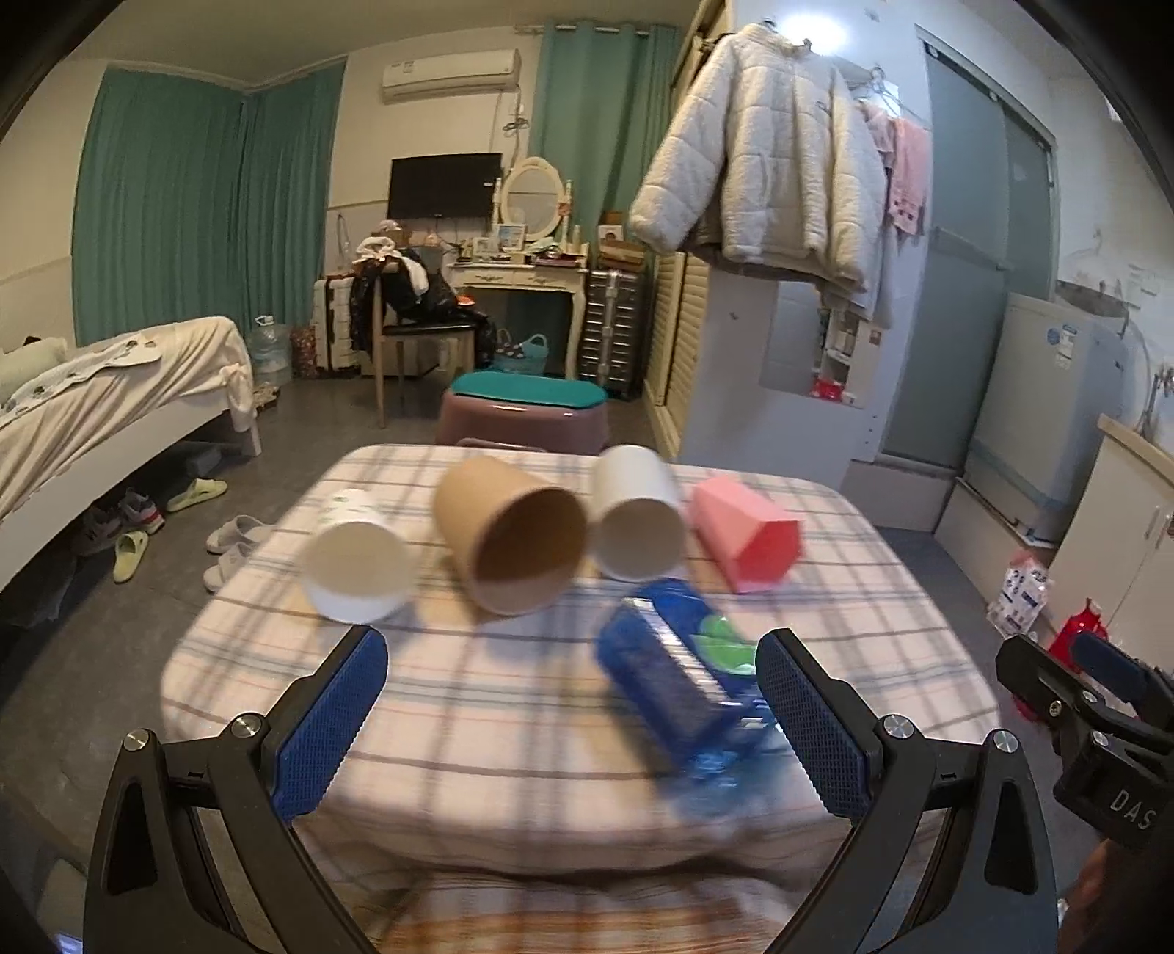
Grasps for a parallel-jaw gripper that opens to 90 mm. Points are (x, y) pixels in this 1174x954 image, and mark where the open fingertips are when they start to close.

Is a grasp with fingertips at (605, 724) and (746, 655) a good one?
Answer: Yes

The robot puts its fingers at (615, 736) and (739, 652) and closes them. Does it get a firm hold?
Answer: Yes

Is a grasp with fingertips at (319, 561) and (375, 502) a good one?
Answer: No

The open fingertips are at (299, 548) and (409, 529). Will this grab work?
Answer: Yes

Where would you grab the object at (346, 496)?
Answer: [[299, 547], [413, 531]]

